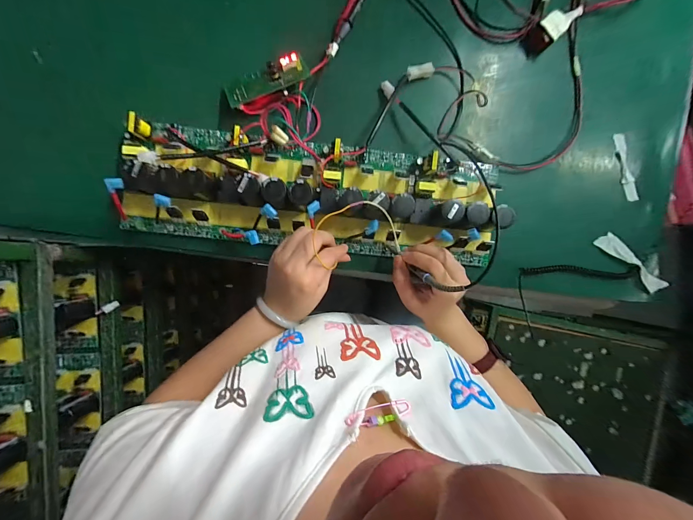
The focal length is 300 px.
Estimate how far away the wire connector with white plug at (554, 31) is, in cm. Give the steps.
Opposite edges: (525, 55), (583, 6)
Real span ≈ 10.1 cm
Span in pixels = sqrt((583 - 525)^2 + (55 - 6)^2) = 76 px
Distance from the camera = focal length * real span / span in pixels = 300 * 10.1 / 76 = 39.9 cm
